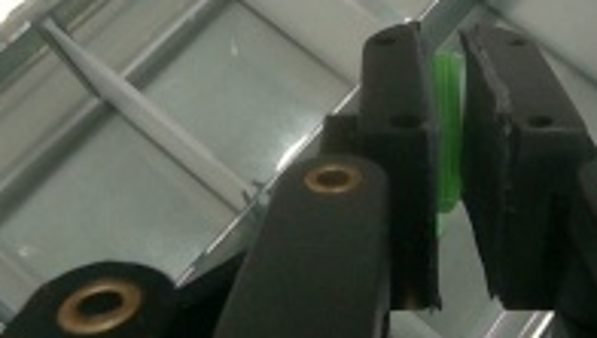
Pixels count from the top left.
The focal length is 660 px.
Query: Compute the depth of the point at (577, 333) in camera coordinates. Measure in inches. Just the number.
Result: 3.2
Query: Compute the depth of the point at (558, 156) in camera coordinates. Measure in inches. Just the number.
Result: 3.1
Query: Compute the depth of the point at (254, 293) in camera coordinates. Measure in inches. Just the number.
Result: 2.5
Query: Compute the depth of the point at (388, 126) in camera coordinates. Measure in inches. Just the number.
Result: 3.3
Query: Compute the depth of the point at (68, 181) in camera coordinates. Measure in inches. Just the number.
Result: 7.3
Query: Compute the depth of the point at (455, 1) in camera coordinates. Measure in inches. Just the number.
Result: 6.5
